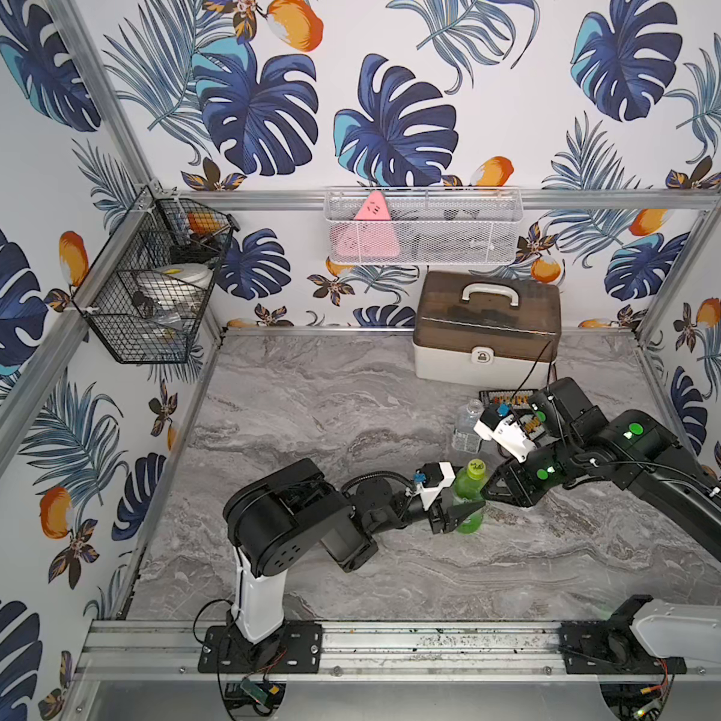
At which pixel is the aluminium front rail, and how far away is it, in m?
(443, 649), 0.772 m
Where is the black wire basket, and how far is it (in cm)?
(145, 297), 84.1 cm
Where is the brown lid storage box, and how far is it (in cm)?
(468, 329), 96.8 cm
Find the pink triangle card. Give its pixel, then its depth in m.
(372, 234), 0.920 m
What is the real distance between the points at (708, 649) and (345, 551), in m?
0.48
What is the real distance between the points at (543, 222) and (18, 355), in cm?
99.9
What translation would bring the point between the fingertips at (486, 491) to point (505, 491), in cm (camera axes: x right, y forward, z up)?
2.8, -1.1, 0.3
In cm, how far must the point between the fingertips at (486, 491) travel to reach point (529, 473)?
11.0
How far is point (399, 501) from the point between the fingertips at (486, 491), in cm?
15.0
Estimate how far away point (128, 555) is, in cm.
90.1
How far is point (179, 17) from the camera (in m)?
0.72
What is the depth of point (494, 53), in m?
0.76
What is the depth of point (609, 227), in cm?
102.9
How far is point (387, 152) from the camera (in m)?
0.89
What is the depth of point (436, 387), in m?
1.12
